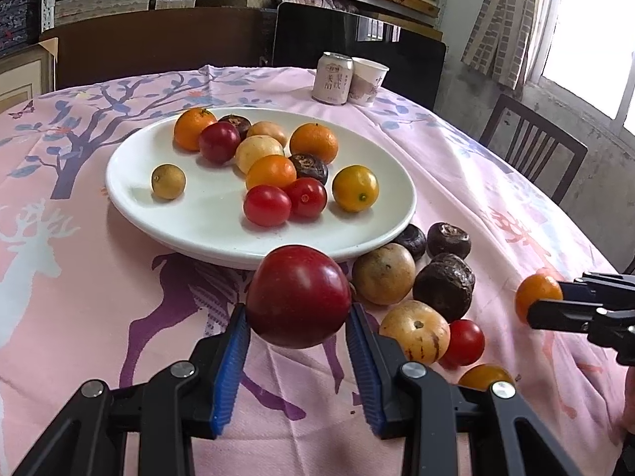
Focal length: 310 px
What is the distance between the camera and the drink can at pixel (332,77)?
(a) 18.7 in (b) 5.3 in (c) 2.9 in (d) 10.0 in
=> a
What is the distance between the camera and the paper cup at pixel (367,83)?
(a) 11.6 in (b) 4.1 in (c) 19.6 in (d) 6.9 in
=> c
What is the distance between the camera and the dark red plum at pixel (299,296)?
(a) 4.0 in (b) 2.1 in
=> a
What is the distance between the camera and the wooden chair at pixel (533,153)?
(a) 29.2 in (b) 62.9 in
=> a
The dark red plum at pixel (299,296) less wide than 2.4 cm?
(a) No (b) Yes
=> a
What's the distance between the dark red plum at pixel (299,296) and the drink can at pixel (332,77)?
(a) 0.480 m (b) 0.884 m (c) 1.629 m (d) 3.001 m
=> a
